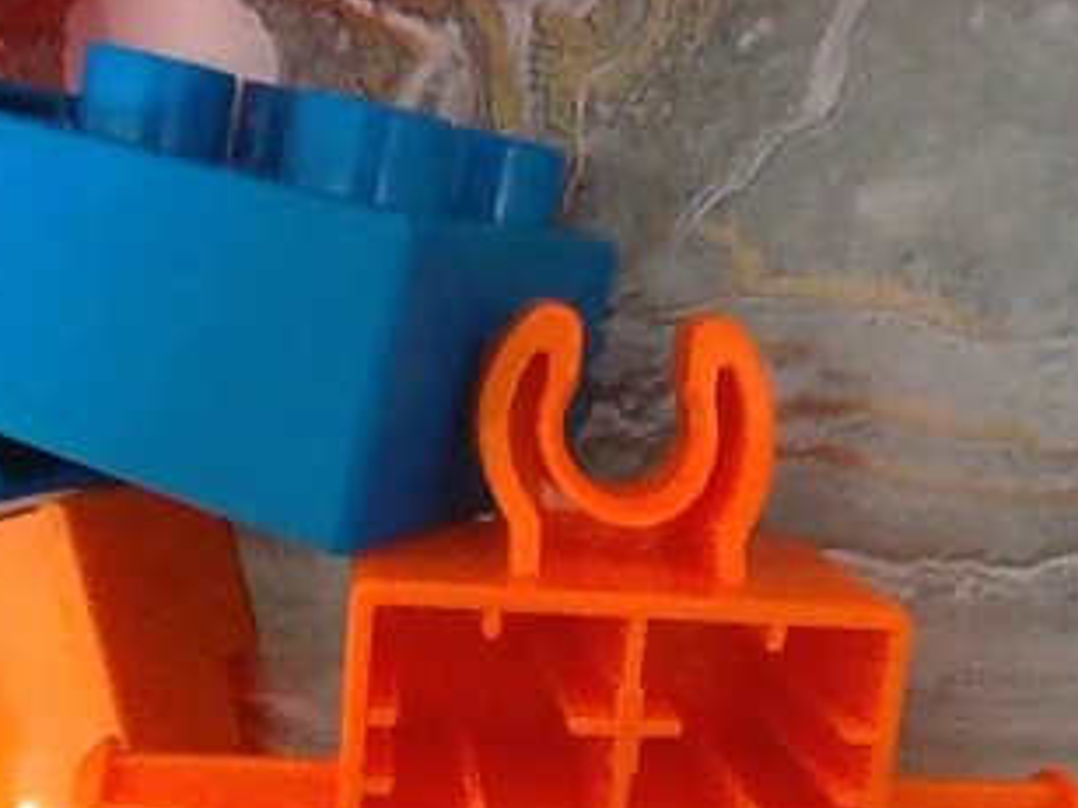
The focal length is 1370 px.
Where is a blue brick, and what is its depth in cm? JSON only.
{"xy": [243, 313], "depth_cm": 7.6}
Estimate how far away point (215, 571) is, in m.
0.11
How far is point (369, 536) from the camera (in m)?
0.08
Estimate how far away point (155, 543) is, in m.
0.11
